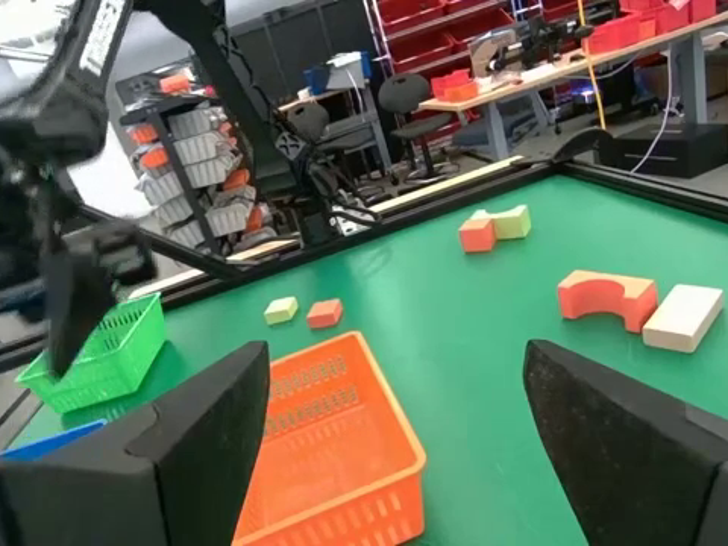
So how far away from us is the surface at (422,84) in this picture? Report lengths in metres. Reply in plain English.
I'd estimate 3.05 metres.
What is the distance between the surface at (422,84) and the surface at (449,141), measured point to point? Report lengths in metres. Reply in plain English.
approx 0.43 metres
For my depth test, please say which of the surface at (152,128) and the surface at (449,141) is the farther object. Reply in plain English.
The surface at (449,141), it's more distant.
